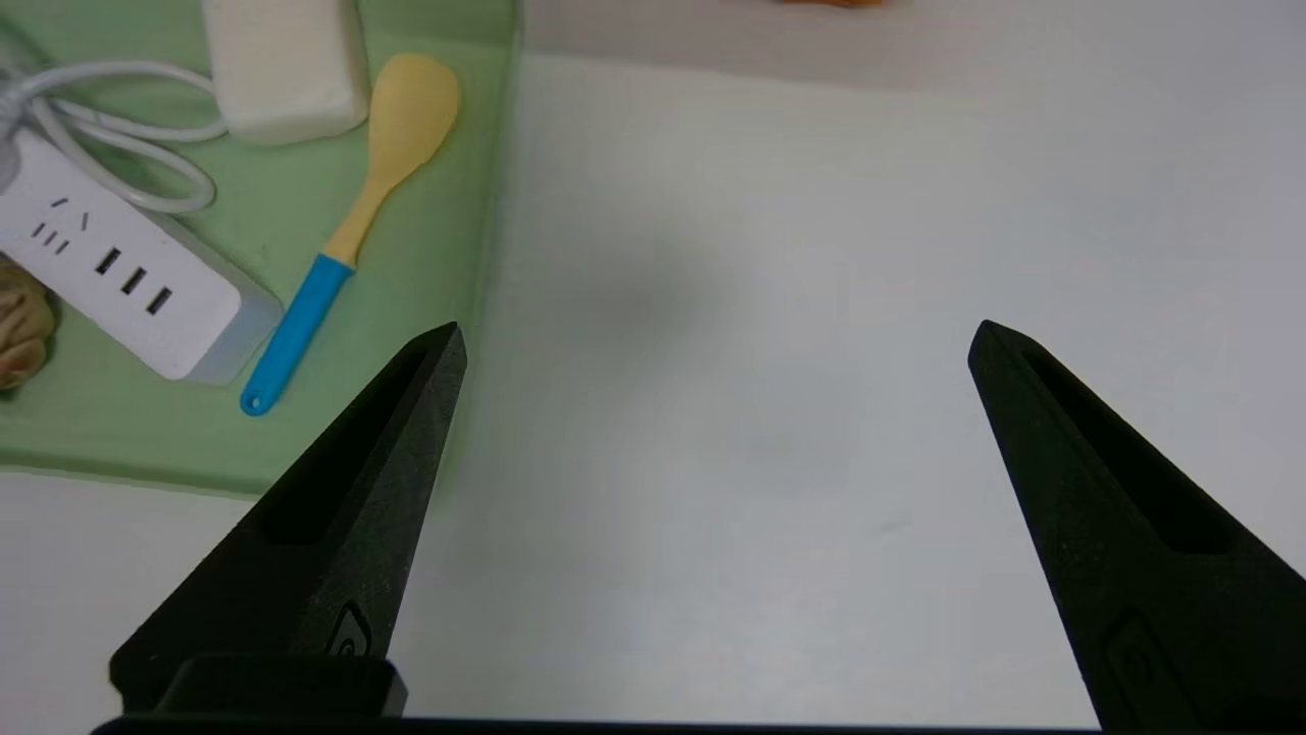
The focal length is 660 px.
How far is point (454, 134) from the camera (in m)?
0.315
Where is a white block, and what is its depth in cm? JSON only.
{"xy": [288, 57], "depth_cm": 28.8}
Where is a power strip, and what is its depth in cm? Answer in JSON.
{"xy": [174, 302], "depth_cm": 27.7}
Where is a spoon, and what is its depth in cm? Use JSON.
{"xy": [414, 93], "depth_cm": 30.5}
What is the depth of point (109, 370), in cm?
30.5
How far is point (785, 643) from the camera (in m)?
0.301
